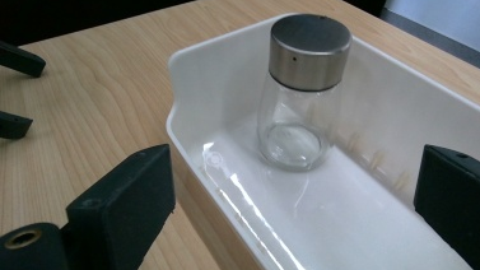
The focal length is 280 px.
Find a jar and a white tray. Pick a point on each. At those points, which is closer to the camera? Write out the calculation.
Jar: at (310, 37), depth ≈ 16.4 cm
White tray: at (338, 237), depth ≈ 19.6 cm
Depths: 16.4 < 19.6
Closer: jar
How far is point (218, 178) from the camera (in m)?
0.223
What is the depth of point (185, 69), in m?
0.190
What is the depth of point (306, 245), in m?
0.191
